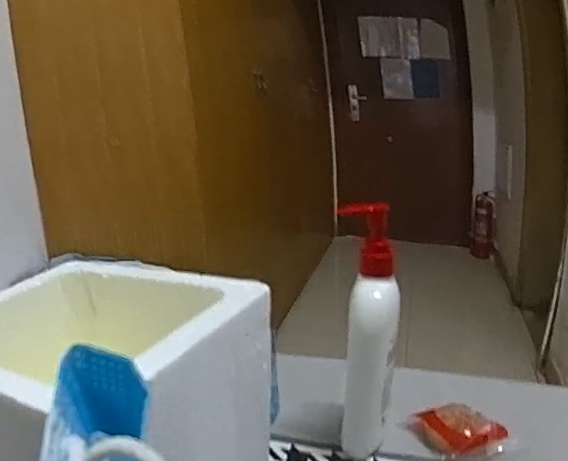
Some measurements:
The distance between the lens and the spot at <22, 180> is 1.55 m.
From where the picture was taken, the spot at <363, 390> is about 0.39 m away.
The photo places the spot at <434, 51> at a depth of 3.55 m.
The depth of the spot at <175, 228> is 1.54 m.
